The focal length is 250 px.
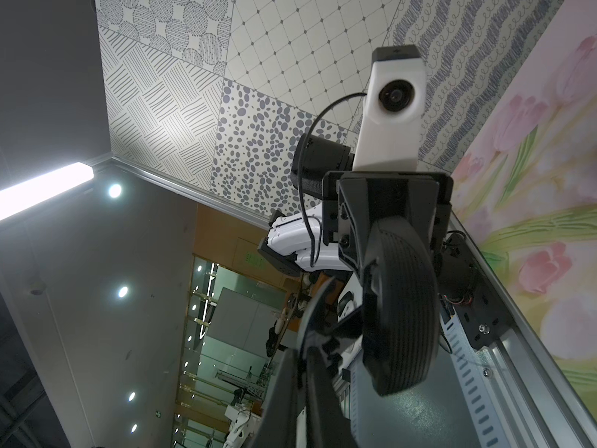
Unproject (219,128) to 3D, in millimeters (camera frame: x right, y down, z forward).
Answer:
(-220, -250, 696)

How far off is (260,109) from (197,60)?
18.6cm

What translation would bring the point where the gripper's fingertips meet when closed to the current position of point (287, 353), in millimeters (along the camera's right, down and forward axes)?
(-5, -6, -7)

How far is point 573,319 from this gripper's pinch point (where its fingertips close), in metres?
0.34

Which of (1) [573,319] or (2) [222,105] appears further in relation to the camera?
(2) [222,105]

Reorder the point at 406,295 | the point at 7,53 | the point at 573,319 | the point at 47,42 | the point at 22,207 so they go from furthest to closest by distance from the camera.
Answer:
1. the point at 47,42
2. the point at 7,53
3. the point at 22,207
4. the point at 573,319
5. the point at 406,295

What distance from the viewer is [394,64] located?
0.498 feet

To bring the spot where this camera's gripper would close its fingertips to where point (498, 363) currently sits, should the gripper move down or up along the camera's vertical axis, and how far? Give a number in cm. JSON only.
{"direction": "down", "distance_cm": 12.0}

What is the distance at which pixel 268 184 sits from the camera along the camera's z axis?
0.76 metres

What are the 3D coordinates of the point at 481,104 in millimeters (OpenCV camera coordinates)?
(415, -252, 561)

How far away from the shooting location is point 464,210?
502 mm

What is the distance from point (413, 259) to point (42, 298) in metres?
3.15

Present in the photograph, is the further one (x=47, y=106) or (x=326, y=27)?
(x=47, y=106)

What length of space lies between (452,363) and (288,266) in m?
0.32

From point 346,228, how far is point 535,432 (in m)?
0.30

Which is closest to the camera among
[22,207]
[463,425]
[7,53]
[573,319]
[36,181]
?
[573,319]

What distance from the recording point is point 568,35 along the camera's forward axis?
38.8 cm

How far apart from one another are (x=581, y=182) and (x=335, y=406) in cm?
41.7

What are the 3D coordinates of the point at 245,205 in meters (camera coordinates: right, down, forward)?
(-0.172, -0.057, 0.814)

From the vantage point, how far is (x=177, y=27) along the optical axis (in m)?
0.59

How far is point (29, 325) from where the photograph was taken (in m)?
2.16

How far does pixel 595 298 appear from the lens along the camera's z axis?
0.25m

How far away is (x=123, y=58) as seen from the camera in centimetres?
64.9

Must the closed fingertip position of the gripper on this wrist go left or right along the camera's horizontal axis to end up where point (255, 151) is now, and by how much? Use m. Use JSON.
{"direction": "left", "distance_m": 0.124}

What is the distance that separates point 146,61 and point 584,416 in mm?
954

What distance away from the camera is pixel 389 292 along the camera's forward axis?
0.09 m

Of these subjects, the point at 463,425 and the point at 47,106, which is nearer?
the point at 463,425
